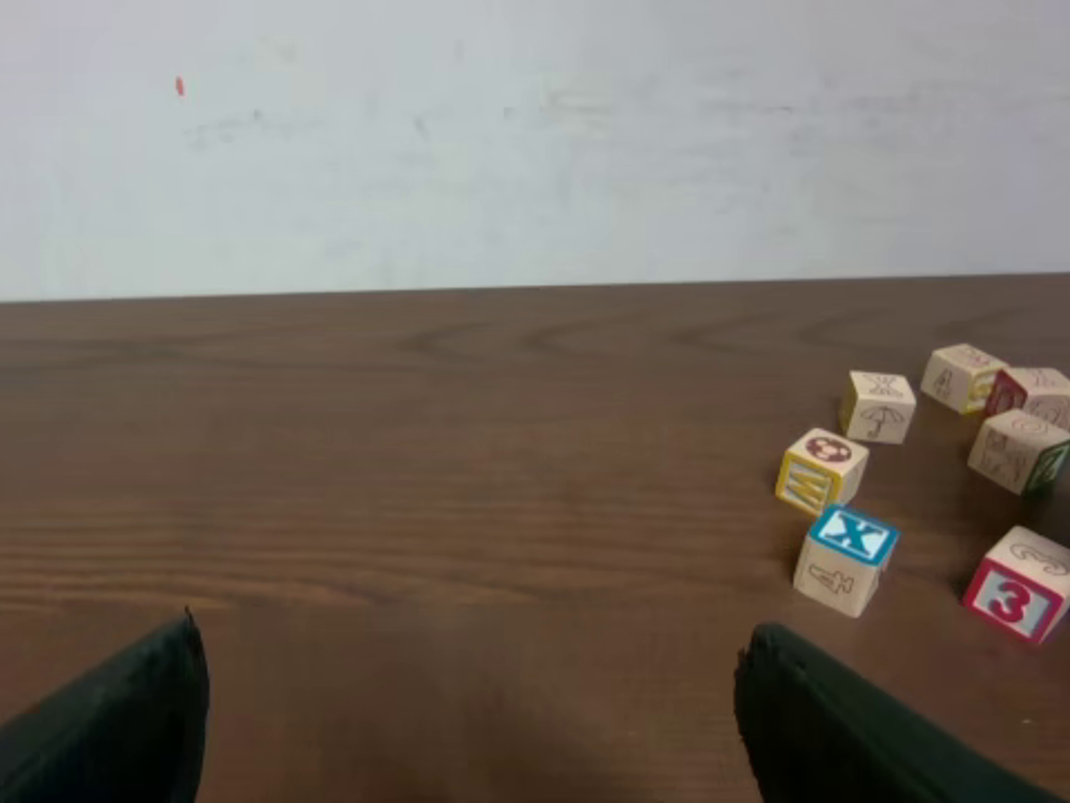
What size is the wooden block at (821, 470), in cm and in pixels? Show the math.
Real size ≈ 4.0 cm
Endpoints: (805, 508), (837, 434)
Size in the image = √((837 − 805)² + (508 − 434)²) = 81 px
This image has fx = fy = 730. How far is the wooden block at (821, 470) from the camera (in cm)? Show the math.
Depth = focal length × real size ÷ size in the image = 730 × 4.0 ÷ 81 = 36.0 cm
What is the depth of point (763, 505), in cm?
36.7
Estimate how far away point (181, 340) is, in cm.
54.5
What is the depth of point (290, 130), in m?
0.543
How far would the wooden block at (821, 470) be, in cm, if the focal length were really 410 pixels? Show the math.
Depth = focal length × real size ÷ size in the image = 410 × 4.0 ÷ 81 = 20.2 cm
